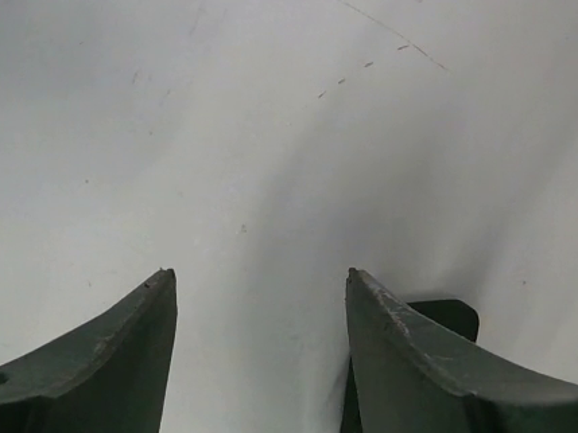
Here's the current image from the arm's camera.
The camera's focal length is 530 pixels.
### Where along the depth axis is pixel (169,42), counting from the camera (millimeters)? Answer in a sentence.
The distance between the lens and pixel (169,42) is 216 millimeters.

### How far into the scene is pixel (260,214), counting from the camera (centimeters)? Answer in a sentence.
Pixel (260,214) has a depth from the camera of 24.9 centimeters.

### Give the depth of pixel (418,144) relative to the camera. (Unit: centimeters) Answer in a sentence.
Pixel (418,144) is at a depth of 26.9 centimeters.

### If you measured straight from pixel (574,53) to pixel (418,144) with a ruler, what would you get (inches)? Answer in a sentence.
distance from pixel (574,53) to pixel (418,144) is roughly 4.1 inches

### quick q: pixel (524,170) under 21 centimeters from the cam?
No

